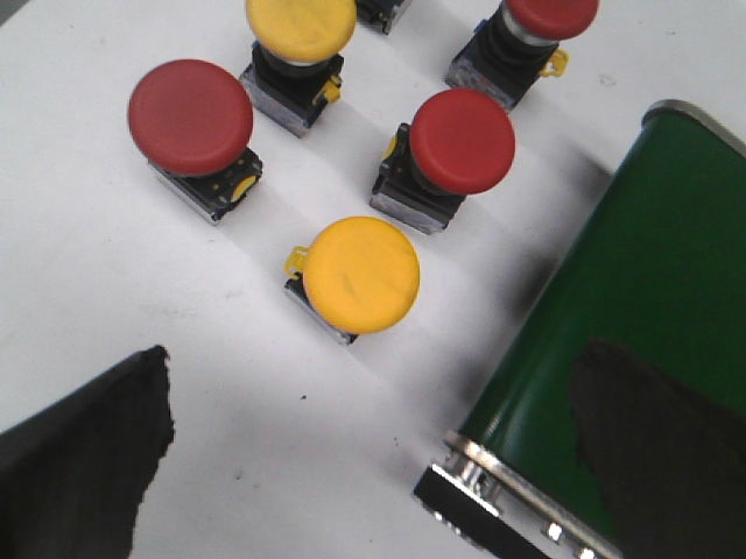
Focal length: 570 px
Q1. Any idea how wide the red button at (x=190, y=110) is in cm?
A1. 3.8

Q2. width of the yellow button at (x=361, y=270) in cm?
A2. 3.8

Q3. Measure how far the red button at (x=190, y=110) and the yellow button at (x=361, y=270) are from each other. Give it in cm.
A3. 7.5

